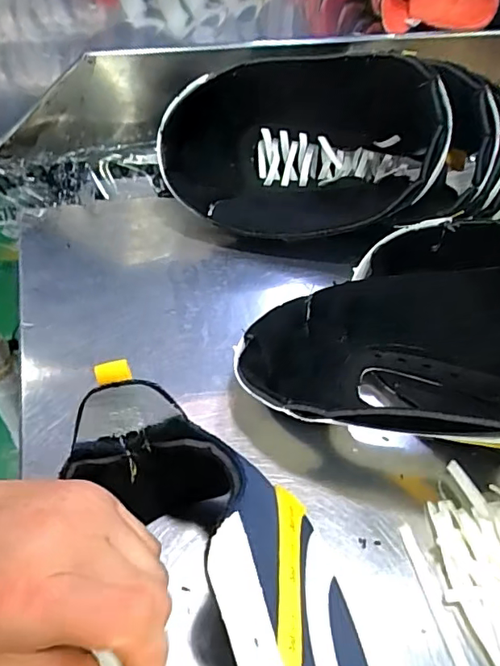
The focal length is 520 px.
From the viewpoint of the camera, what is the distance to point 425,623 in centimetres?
27.2

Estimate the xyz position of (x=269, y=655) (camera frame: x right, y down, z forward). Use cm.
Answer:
(0.8, 12.4, 20.1)

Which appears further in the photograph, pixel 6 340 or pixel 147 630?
pixel 6 340

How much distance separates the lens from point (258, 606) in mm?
206

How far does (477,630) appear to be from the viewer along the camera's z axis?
0.27 m

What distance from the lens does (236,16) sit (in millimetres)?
1107

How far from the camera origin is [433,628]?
0.27 m

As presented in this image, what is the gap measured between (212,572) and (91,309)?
0.842 ft

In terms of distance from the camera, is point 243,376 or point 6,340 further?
point 6,340

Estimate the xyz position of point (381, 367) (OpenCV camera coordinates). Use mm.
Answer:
(91, 24, 362)

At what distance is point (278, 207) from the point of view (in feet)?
1.48

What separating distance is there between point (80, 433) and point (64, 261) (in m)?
0.23

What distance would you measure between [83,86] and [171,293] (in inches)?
8.02

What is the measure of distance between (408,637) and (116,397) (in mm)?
193

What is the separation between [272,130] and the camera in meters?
0.46

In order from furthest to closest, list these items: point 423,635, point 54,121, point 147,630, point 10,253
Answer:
point 10,253 → point 54,121 → point 423,635 → point 147,630

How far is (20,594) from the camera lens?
0.556 feet

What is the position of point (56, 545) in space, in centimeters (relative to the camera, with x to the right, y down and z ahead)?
(-6.7, 7.4, 18.2)

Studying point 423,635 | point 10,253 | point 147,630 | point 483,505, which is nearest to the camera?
point 147,630

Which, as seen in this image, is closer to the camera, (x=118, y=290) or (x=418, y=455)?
(x=418, y=455)

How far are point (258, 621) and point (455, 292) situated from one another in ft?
0.81

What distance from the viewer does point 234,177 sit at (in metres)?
0.46

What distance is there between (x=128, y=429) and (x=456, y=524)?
0.20 metres
